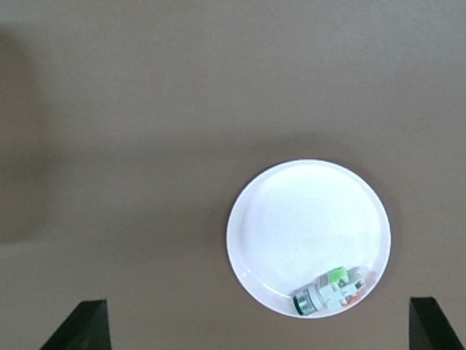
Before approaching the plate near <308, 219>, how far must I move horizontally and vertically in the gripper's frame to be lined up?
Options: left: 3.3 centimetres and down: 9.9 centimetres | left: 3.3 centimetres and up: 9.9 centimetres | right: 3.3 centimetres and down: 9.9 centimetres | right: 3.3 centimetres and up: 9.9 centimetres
right: 3.3 centimetres and down: 9.9 centimetres
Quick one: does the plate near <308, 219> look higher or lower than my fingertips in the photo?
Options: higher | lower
higher
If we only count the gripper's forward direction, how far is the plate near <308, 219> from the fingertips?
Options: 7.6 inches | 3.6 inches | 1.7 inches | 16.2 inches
16.2 inches
